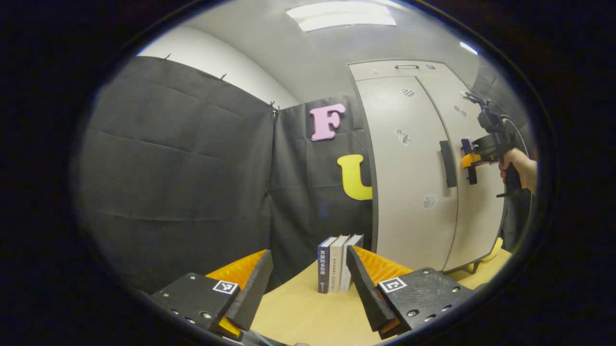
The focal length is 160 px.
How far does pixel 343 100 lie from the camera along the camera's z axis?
107.0cm

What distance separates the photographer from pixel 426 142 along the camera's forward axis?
0.370m

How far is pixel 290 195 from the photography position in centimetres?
111.9

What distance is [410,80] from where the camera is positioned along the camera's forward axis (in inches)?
15.82

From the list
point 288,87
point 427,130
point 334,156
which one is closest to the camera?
point 427,130

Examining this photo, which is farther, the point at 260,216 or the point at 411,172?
the point at 260,216

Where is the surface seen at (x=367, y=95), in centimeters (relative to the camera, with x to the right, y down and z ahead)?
(23.9, -34.8, 48.2)

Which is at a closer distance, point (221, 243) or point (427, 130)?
point (427, 130)

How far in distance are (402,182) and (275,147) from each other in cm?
103.8

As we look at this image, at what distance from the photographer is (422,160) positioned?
0.373 metres

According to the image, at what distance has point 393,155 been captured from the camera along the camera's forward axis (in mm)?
423

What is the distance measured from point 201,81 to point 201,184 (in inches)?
33.16

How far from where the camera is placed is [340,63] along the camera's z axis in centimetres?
168.0

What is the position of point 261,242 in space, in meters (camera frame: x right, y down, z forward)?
(-0.319, 0.549, 0.988)

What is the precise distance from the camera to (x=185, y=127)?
0.651m

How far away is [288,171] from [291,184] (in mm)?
117

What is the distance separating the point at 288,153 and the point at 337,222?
26.96 inches

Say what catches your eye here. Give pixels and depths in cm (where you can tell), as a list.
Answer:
- black cloth wall (182,173): 64.1 cm
- dark vertical handle (448,164)
- cabinet (414,163): 38.7 cm
- worktop (308,312)
- ceiling light (344,15)
